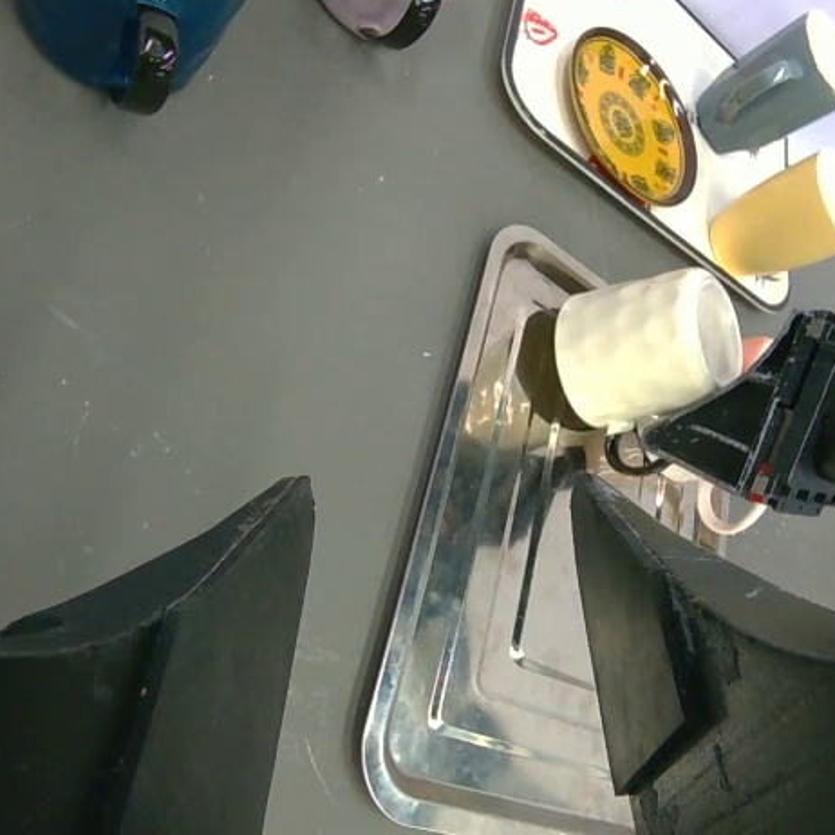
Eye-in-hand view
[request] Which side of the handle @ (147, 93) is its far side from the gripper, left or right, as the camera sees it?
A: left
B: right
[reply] A
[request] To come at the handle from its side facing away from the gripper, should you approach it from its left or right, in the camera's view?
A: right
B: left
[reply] B
